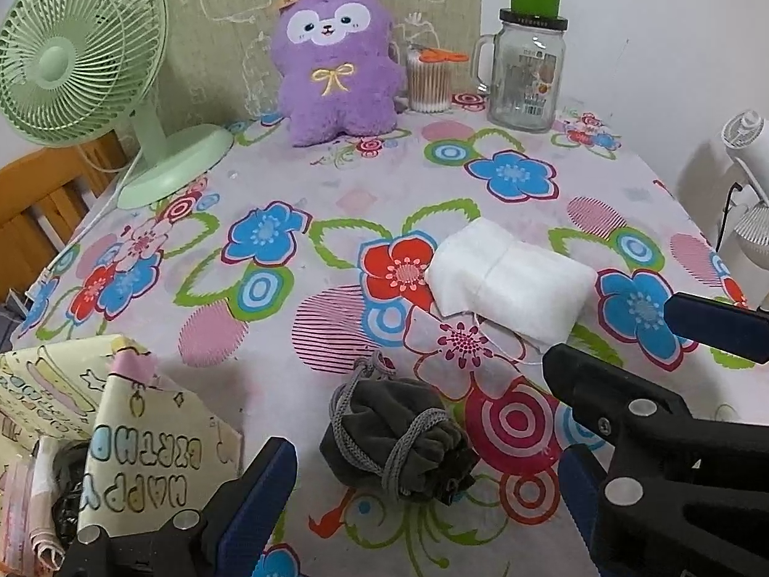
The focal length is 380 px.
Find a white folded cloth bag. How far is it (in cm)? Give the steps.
Pixel: (513, 283)
Opposite edges: (434, 253), (577, 319)
Size in the image = √((577 - 434)² + (319 - 253)²) = 157 px
Real size ≈ 8.8 cm
Depth = focal length × real size / size in the image = 380 × 8.8 / 157 = 21.3 cm
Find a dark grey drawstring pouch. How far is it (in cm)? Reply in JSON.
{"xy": [399, 447], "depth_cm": 14.3}
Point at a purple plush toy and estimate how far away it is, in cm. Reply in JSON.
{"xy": [337, 74], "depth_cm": 30.7}
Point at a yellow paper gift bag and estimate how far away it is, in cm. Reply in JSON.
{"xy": [131, 459], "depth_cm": 9.0}
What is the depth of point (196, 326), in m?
0.22
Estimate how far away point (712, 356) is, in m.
0.20
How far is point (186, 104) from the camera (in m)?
0.39
